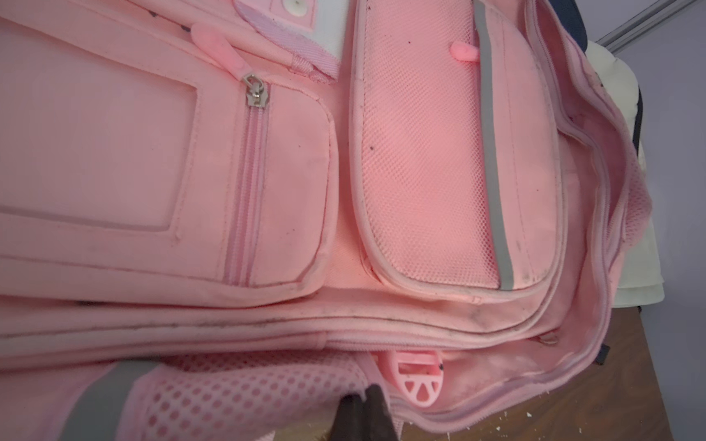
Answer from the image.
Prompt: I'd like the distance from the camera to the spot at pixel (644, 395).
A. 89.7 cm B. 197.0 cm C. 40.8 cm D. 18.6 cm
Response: C

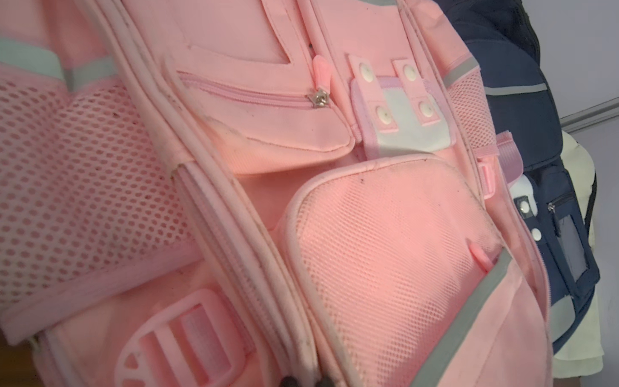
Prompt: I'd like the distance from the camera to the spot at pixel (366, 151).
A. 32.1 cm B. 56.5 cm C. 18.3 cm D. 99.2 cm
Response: C

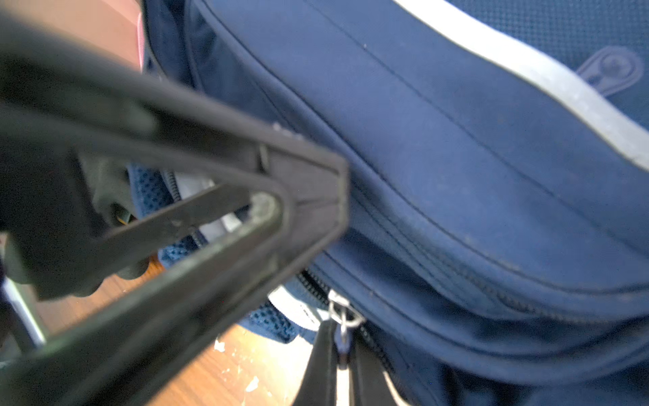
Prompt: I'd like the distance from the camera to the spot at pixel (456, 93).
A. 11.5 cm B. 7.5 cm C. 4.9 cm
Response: B

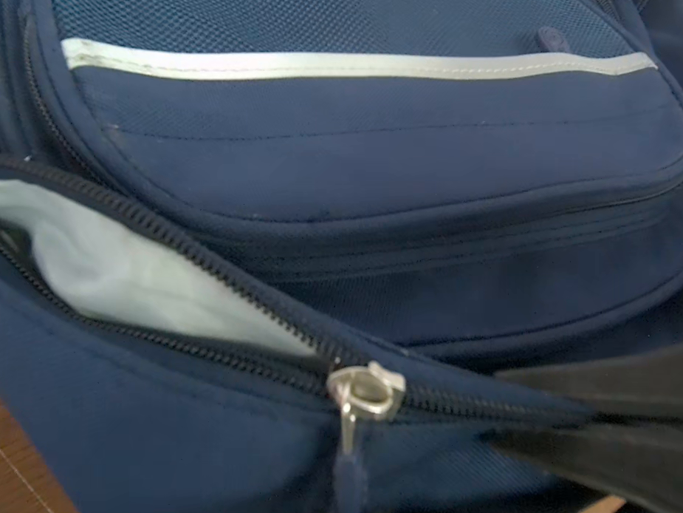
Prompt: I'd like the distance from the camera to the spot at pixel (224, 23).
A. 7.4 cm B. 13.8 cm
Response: B

